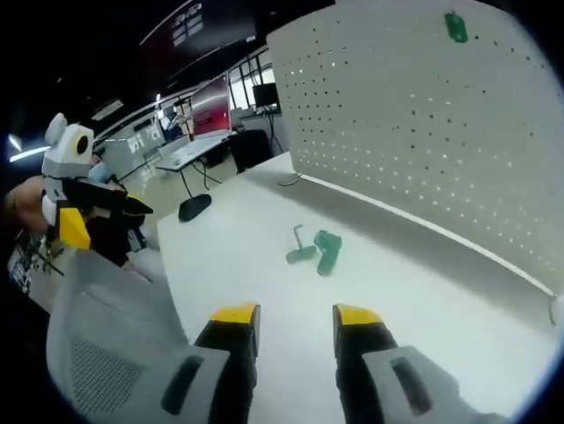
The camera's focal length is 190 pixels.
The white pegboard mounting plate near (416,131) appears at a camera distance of 19.6 centimetres.
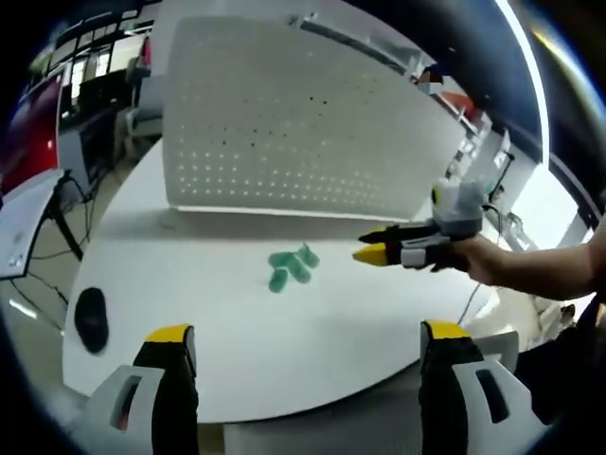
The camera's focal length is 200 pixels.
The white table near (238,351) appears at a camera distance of 22.3 centimetres.
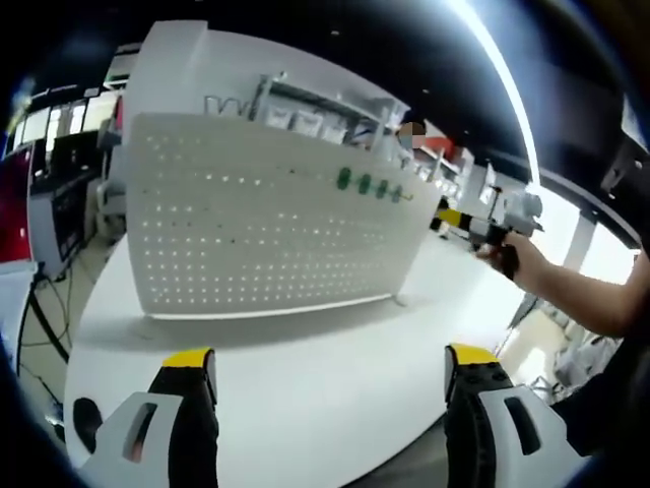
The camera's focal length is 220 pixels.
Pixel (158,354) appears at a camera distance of 25.9 centimetres.
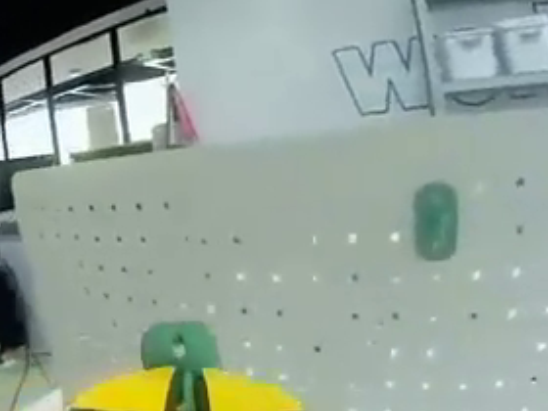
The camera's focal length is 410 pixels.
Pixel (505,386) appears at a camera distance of 22.8 centimetres.
